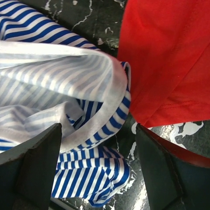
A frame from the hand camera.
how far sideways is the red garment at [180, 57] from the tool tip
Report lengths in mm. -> 67 right
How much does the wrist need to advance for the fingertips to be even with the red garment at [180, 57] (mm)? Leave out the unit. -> 36
